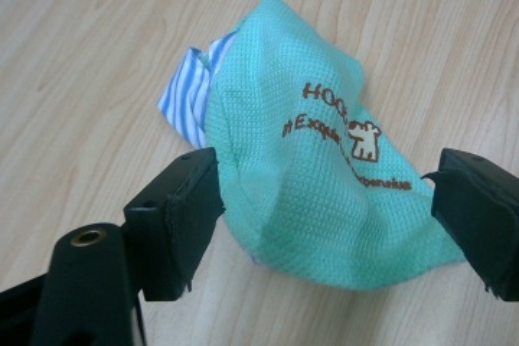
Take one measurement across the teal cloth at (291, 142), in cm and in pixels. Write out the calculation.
Physical size ≈ 14.8 cm
Opposite edges: (235, 41), (373, 287)
Apparent size = √((373 − 235)² + (287 − 41)²) = 282 px
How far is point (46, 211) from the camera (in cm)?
19.4
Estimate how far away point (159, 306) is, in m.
0.17
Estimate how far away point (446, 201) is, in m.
0.10
